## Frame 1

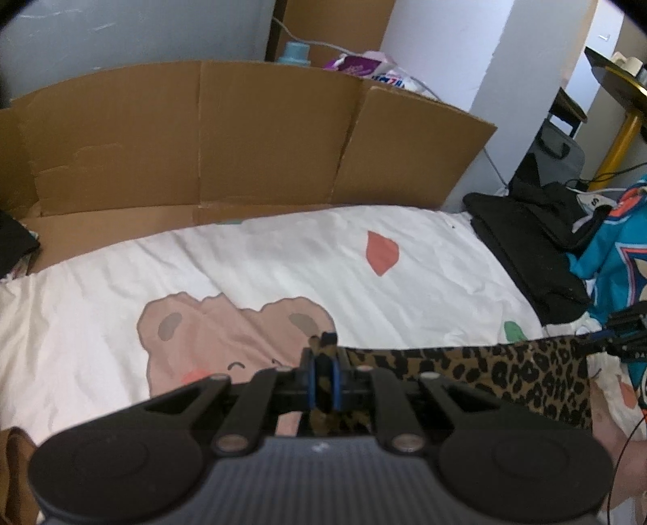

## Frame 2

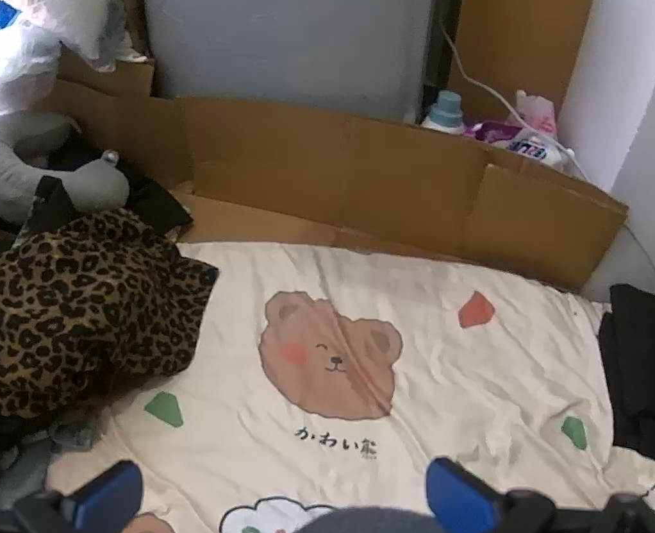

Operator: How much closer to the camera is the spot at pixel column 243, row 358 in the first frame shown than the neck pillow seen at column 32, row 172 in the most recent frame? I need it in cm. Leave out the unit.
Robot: 32.9
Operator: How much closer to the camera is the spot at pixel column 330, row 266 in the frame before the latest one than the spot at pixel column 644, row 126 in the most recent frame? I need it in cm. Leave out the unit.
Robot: 15.9
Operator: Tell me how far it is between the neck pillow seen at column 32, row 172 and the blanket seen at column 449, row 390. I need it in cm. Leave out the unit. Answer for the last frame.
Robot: 67.3
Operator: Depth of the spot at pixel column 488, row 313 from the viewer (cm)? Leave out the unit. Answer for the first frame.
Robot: 38.3
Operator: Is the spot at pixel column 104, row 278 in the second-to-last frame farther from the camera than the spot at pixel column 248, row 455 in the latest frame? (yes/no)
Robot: No
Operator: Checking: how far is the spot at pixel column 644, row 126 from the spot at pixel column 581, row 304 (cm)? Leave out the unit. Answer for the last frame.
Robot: 31.9
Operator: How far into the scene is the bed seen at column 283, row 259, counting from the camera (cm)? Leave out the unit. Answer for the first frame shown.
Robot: 36.6
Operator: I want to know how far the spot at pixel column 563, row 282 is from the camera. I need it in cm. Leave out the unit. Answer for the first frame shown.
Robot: 44.1
